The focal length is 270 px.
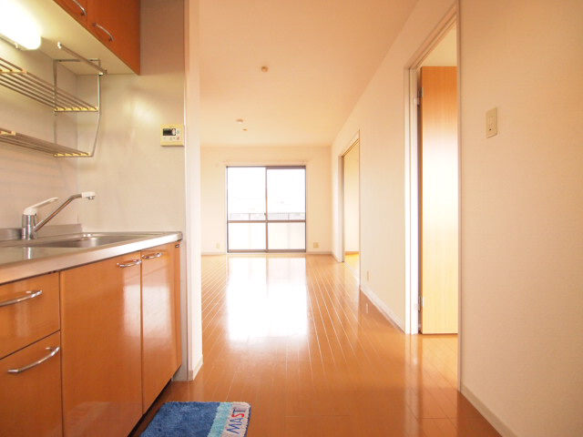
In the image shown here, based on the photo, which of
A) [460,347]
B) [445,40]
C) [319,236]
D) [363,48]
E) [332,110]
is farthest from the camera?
[319,236]

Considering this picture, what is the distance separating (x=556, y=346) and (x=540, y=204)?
52cm

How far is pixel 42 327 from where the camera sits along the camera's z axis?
71 centimetres

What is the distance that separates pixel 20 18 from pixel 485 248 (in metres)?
2.44

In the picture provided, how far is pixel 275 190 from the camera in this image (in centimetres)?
695

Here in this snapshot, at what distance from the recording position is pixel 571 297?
0.93m

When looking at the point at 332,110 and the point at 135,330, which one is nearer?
the point at 135,330

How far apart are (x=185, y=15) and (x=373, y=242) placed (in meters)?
2.77

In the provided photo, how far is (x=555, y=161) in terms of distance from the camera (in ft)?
3.25

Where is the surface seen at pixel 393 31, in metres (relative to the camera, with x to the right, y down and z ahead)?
(0.90, -1.66, 2.42)

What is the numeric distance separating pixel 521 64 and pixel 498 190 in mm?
528

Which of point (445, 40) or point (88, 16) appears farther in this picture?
point (445, 40)

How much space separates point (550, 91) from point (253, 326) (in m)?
2.49

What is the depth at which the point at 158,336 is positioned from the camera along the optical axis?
1369 mm

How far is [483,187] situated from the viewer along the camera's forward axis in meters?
1.37

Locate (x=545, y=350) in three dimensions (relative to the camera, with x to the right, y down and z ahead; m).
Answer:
(0.96, 0.50, 1.03)

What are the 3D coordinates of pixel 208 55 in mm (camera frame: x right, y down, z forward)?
(-855, -1669, 2805)

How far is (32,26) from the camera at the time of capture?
1.28 metres

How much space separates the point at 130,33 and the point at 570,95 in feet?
6.90

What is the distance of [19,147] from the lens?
54.2 inches

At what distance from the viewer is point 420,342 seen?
86.9 inches

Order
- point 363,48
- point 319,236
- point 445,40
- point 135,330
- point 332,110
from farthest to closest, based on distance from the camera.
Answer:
point 319,236
point 332,110
point 363,48
point 445,40
point 135,330

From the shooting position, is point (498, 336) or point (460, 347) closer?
point (498, 336)
